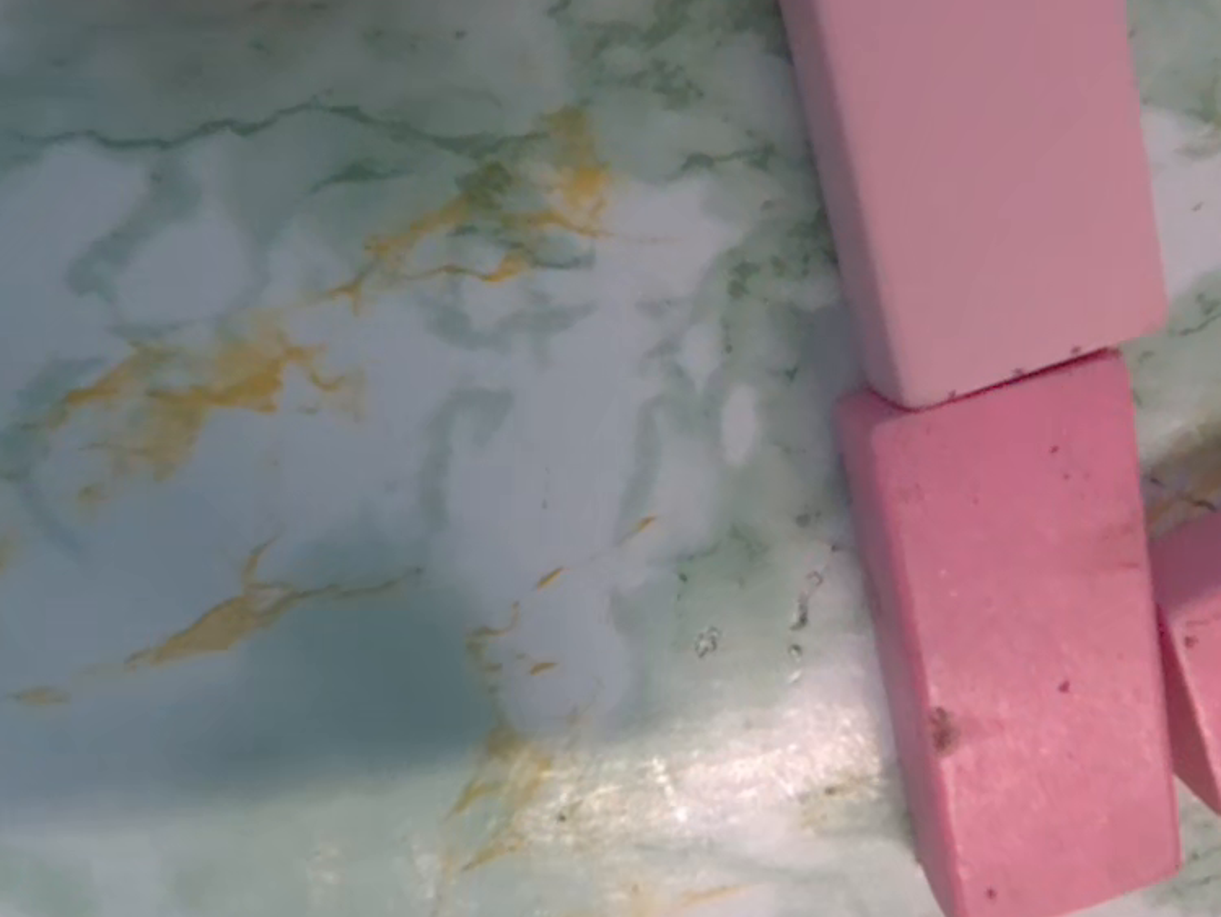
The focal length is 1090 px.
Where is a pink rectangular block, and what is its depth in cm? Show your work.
Pixel: (1002, 526)
Edges: (981, 393), (1060, 914)
Size in the image = sqrt((1060 - 981)^2 + (914 - 393)^2) = 527 px
True size: about 6.1 cm
Distance from the camera = focal length * true size / size in the image = 1090 * 6.1 / 527 = 12.6 cm
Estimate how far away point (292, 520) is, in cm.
11.8
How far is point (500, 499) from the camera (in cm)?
12.1
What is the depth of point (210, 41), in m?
0.105
